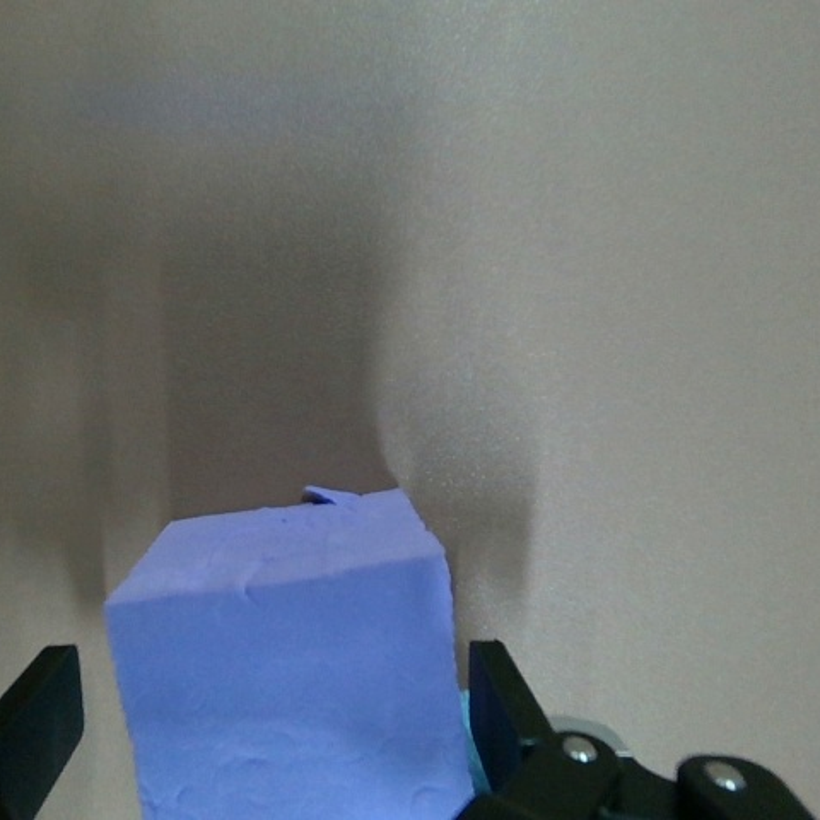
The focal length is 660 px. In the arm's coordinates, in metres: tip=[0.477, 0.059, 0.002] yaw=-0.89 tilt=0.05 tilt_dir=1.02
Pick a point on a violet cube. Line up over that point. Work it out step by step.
Violet cube: at (291, 656)
Going straight down, the gripper lands at: (276, 653)
Gap right in the image ≈ 0.007 m
Gap up in the image ≈ 0.020 m
Image right, in the arm's axes = (cos(yaw), sin(yaw)) = (cos(-0.89), sin(-0.89)) = (0.629, -0.777)
Image up, in the arm's axes = (-sin(yaw), cos(yaw)) = (0.777, 0.629)
Move = gap right × image right + gap up × image up = 0.007 × (0.629, -0.777) + 0.020 × (0.777, 0.629) = (0.020, 0.007) m
New position = tip + move = (0.477, 0.059) + (0.020, 0.007) = (0.497, 0.066) m
Length of the move = √(0.020² + 0.007²) = 0.021 m
Already lined up (within 0.02 m)? 0.021 ≥ 0.02, so no
